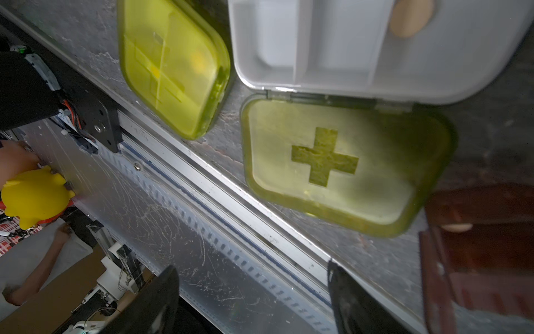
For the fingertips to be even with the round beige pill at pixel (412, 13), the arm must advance 2 cm.
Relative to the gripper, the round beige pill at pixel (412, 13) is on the right.
